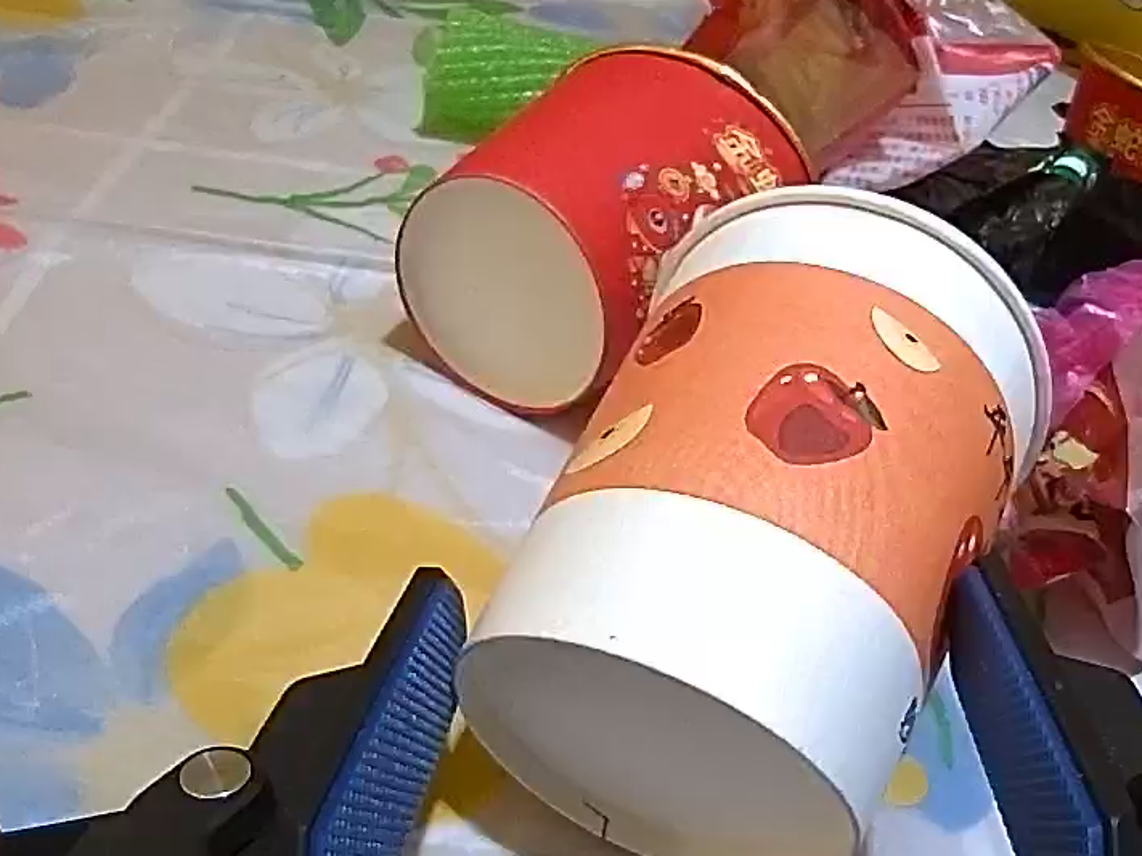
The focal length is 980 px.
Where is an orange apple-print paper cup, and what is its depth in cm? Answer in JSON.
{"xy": [787, 509], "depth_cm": 10.5}
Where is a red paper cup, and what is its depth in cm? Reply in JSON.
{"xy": [595, 269], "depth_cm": 17.8}
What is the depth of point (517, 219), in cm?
17.9
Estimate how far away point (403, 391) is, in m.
0.201
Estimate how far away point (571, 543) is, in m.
0.105
